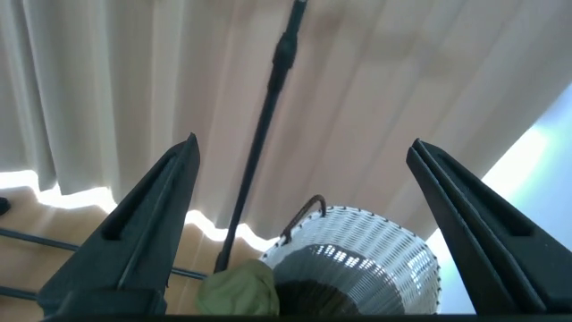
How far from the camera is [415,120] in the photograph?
892mm

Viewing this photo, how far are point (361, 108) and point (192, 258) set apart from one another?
69.6cm

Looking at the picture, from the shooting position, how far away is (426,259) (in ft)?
2.279

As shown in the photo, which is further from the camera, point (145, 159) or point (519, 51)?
point (145, 159)

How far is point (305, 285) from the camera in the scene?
829 mm

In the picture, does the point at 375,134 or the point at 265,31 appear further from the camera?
the point at 375,134

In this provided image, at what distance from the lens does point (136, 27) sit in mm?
676

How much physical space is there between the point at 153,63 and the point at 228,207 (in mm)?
530

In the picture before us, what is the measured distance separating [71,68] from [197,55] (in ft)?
1.064

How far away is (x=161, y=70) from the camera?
751mm

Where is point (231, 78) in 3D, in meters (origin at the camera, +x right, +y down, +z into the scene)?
(-0.138, -0.219, 0.773)

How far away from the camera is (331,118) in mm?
865

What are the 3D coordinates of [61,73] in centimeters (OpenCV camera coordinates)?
(-56.1, -22.0, 72.8)

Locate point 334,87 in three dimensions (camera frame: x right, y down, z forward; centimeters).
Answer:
(14.4, -20.5, 80.8)

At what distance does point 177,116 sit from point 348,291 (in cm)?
69.0

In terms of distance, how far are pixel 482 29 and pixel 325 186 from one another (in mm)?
633

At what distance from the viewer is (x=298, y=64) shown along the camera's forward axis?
2.511 ft

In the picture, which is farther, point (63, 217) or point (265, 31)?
point (63, 217)

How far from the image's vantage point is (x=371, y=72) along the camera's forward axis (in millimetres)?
790

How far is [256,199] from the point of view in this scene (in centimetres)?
104.5

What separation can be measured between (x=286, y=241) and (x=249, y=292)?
150mm
